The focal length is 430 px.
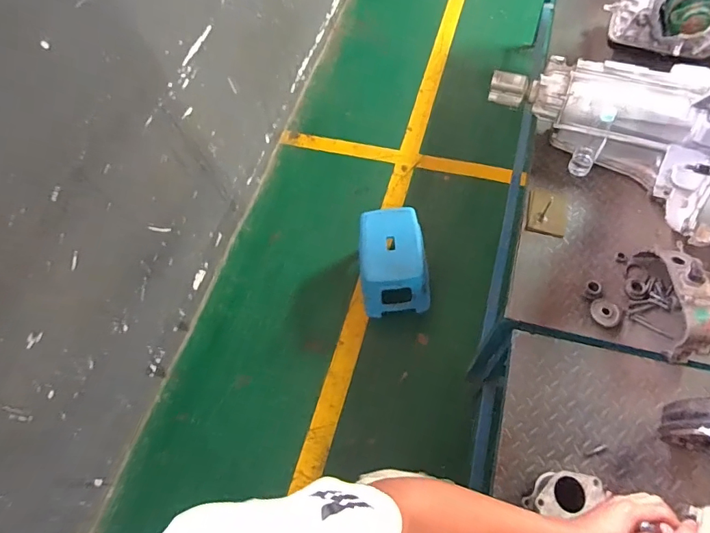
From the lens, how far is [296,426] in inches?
75.11

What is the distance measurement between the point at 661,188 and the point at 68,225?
5.380ft

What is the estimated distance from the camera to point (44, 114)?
1.136 meters

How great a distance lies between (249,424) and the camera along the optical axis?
182.4cm

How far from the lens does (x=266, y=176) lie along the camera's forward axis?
2.233 m

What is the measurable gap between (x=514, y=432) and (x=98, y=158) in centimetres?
132.2

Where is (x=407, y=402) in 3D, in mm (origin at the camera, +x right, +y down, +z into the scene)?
(209, 533, 1681)

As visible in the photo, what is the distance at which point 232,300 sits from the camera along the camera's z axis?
1954 millimetres

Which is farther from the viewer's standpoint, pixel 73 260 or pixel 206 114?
pixel 206 114

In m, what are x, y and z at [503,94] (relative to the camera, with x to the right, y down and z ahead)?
(0.432, -0.497, 1.213)

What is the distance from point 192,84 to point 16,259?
810 mm

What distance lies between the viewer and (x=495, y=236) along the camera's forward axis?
73.85 inches

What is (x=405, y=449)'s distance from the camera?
1618 millimetres

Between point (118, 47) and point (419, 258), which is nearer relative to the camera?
point (118, 47)

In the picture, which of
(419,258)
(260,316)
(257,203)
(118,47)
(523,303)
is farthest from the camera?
(257,203)

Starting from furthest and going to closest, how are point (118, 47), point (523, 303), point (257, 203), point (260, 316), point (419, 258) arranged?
point (257, 203) → point (260, 316) → point (419, 258) → point (118, 47) → point (523, 303)

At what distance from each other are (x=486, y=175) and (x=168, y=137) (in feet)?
4.384

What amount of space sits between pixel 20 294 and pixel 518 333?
1241 mm

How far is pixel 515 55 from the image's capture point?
2299mm

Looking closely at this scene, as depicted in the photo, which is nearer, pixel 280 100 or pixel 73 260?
pixel 73 260

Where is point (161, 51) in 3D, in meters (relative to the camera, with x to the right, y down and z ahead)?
(-0.597, -0.673, 1.411)

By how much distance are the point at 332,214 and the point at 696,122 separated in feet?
4.638

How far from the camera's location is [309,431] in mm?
1693
